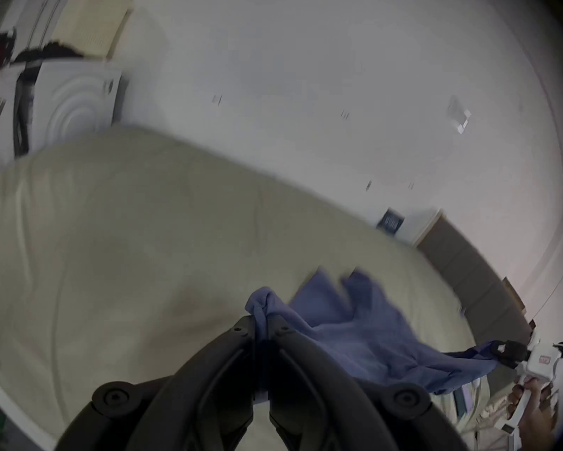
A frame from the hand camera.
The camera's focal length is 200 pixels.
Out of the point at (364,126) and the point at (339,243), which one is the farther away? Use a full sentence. Comparing the point at (364,126) with the point at (339,243), the object at greater depth is the point at (364,126).
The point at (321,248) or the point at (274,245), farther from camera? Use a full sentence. Seen from the camera, of the point at (321,248) and the point at (274,245) the further one is the point at (321,248).
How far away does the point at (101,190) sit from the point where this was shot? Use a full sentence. The point at (101,190) lies at roughly 34.1 cm from the camera.
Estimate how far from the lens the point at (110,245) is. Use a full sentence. Judging by eye, the point at (110,245) is 26.2 cm from the camera.
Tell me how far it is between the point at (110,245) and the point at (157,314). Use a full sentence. From the point at (110,245) to the point at (157,314) it is 16.0 cm.
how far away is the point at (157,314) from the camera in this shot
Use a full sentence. From where the picture was taken, the point at (157,314) is about 22.5 cm away.
